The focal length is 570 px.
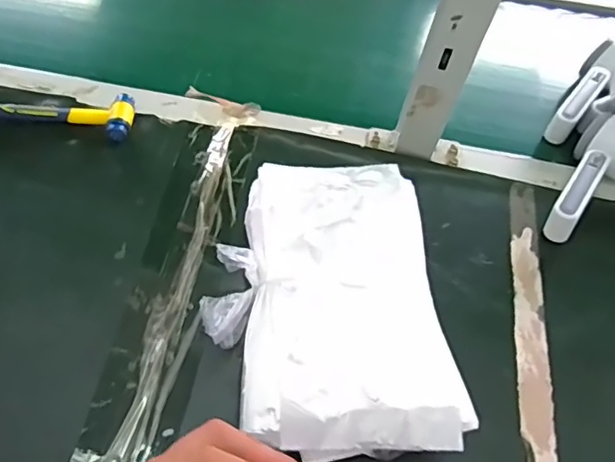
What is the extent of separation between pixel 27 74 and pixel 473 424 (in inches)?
23.59

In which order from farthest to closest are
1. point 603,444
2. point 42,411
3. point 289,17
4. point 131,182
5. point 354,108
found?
point 289,17 > point 354,108 > point 131,182 > point 603,444 > point 42,411

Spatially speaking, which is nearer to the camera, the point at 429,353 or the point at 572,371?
the point at 429,353

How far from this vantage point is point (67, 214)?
546 mm

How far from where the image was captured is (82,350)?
47.6 cm

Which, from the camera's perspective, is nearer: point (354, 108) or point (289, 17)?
point (354, 108)

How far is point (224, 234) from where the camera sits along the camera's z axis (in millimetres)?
543

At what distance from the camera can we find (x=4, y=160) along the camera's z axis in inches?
22.32

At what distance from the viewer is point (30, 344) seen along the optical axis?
0.47 metres

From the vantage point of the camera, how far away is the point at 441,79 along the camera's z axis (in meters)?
0.53

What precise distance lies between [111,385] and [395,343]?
0.765ft

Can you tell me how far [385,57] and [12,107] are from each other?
0.46 meters

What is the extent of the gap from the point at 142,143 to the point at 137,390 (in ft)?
0.88

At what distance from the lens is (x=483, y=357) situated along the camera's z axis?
514 millimetres

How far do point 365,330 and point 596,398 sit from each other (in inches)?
8.53

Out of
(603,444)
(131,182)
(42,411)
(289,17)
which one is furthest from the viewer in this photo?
(289,17)

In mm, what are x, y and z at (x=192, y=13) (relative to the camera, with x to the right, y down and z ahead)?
(-162, -305, 763)

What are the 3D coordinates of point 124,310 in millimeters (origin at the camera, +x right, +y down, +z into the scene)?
(-166, 71, 502)

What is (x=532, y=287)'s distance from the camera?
0.56 metres

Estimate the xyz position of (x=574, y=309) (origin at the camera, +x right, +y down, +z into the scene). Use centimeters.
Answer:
(24.7, 7.1, 56.9)

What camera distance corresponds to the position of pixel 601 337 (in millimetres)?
556

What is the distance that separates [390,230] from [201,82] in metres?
0.31

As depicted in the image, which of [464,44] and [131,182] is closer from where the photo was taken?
[464,44]
